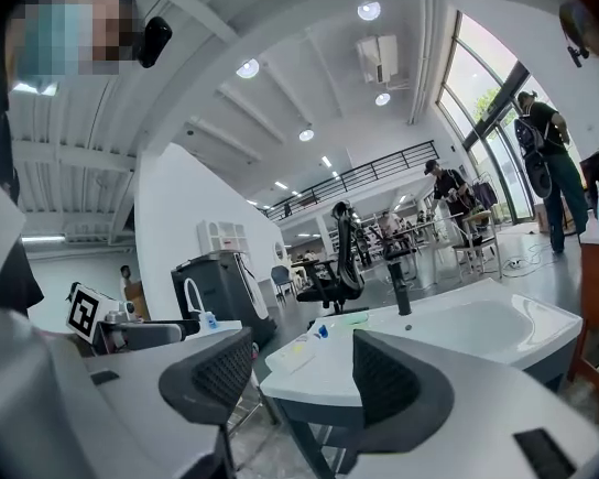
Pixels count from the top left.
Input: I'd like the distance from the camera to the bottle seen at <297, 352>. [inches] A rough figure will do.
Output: 14 in or so.
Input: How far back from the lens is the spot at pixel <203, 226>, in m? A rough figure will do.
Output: The camera is 2.67 m from the spot at pixel <203, 226>.
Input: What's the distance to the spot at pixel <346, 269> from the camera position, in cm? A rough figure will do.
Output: I'd estimate 135 cm.
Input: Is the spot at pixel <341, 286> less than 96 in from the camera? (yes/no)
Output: Yes.
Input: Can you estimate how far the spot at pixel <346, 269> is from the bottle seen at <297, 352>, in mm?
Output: Around 1059 mm.
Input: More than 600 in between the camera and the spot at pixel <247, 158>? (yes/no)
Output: No.
